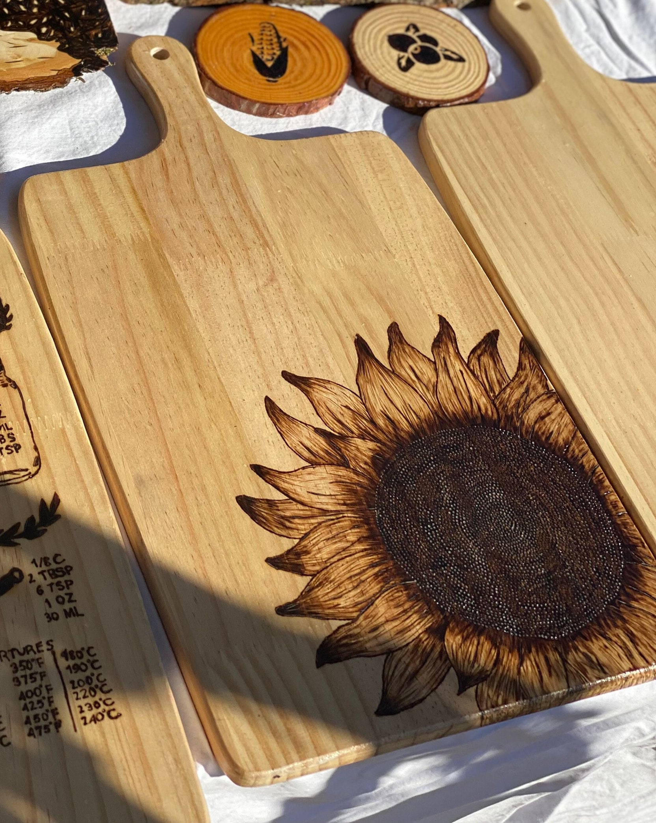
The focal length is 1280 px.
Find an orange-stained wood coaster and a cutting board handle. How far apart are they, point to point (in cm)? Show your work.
Orange-stained wood coaster: at (270, 61), depth ≈ 76.9 cm
Cutting board handle: at (171, 86), depth ≈ 73.0 cm
Offset across the image ≈ 6.0 cm
Depth offset = 76.9 − 73.0 = 3.9 cm
Total distance = √(offset across the image² + depth offset²) = √(6.0² + 3.9²) = 7.2 cm
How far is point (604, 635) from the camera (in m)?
0.610
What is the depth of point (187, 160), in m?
0.707
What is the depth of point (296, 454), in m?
0.628
